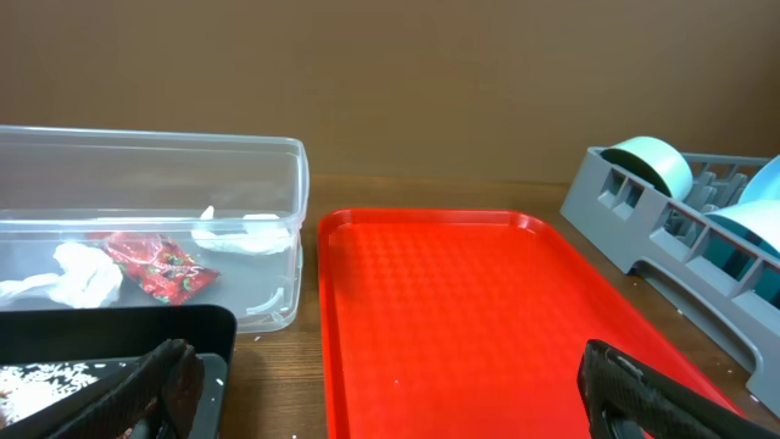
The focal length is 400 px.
How far is the grey pegged dishwasher rack from where the picture was taken?
Answer:
43.1 cm
Ignore everything else; how wide is the small white bowl located at (648, 157)?
Answer:
5.0 cm
How far is the grey pegged dishwasher rack located at (651, 231) from the small white bowl located at (648, 157)?
Answer:
9.4 cm
